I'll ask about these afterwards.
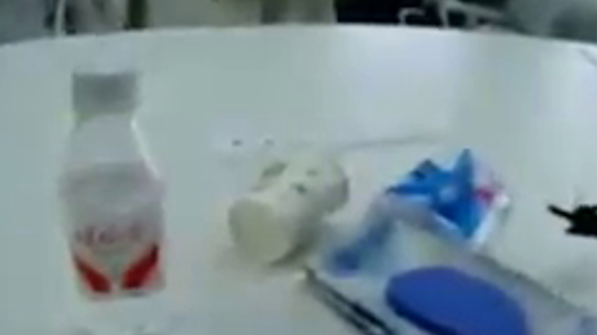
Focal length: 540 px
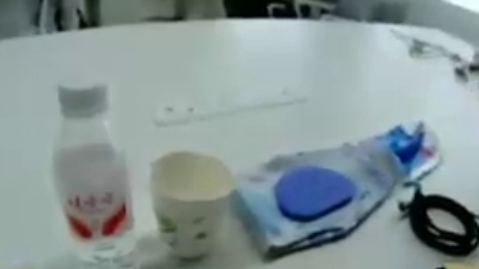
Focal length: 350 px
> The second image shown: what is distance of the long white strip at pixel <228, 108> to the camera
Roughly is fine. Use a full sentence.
The camera is separated from the long white strip at pixel <228, 108> by 586 millimetres.
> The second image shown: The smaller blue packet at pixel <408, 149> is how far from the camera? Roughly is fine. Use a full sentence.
The z-distance from the camera to the smaller blue packet at pixel <408, 149> is 477 millimetres.
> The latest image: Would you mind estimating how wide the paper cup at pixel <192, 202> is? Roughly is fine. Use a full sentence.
The width of the paper cup at pixel <192, 202> is 61 millimetres.
